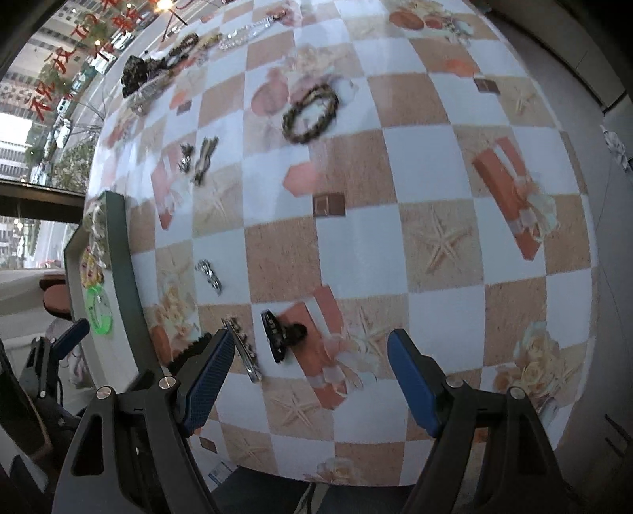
The surface at (473, 246) is how far from the camera? Answer in millimeters. Reply in plain English. The camera is 152mm from the surface at (473, 246).
Is the surface at (264, 269) less than 400mm out from the lens? Return a boolean. true
which of the surface at (458, 280) and the surface at (257, 338) does the camera see from farther away
Reply in plain English. The surface at (257, 338) is further.
What's the distance to the surface at (231, 142) from the camera position? Answer in millimeters. Reply in plain English. Roughly 212mm from the viewpoint.
Find the depth of the surface at (405, 144). Answer in millimeters. Reply in plain English. That's 166mm.
What's the camera's distance to the surface at (344, 311)? Answer in millimeters. Reply in plain English. About 181mm from the camera.
how far is the surface at (473, 246) from the surface at (264, 269) in real life
Answer in millimeters. Reply in plain English. About 168mm apart.
